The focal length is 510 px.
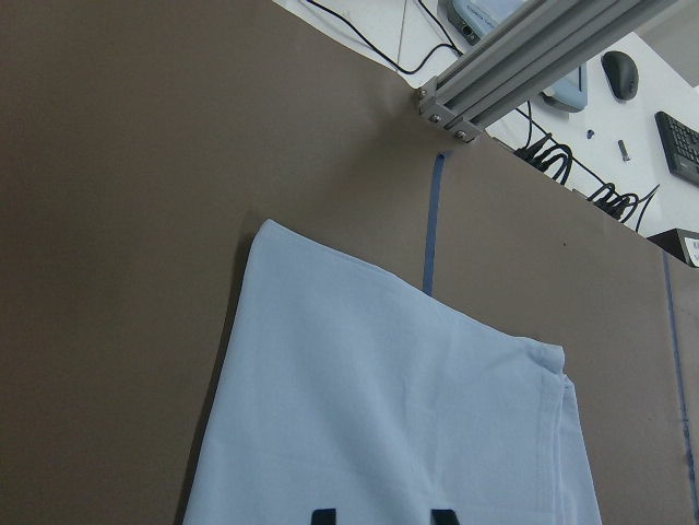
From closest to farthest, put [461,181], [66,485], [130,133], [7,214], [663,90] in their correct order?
[66,485], [7,214], [130,133], [461,181], [663,90]

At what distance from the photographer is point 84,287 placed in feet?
0.916

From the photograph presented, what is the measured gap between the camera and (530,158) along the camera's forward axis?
0.670m

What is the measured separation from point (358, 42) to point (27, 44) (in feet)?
1.356

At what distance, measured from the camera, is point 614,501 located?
1.566ft

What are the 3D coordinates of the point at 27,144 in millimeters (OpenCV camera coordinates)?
(-181, -68, 284)

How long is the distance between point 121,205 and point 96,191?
1.5cm

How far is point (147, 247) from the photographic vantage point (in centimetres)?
30.5

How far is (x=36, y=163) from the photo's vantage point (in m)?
0.284

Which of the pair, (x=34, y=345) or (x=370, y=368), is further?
(x=370, y=368)

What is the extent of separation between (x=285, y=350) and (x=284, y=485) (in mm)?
81

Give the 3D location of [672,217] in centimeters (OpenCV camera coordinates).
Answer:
(62.5, -9.4, 98.3)

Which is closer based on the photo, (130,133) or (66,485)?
(66,485)

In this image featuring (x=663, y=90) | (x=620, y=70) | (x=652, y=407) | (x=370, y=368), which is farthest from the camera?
(x=663, y=90)

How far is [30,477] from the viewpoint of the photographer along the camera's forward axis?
0.241 metres

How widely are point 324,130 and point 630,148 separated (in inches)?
31.48

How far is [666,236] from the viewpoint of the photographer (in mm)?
830

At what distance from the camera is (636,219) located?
89.3 centimetres

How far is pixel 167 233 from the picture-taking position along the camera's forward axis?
314 millimetres

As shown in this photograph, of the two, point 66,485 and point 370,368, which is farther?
point 370,368

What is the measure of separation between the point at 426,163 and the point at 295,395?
250 mm

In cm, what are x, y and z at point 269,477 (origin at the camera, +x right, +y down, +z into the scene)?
(-4.8, 12.7, 30.3)

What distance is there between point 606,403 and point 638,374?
0.079 meters
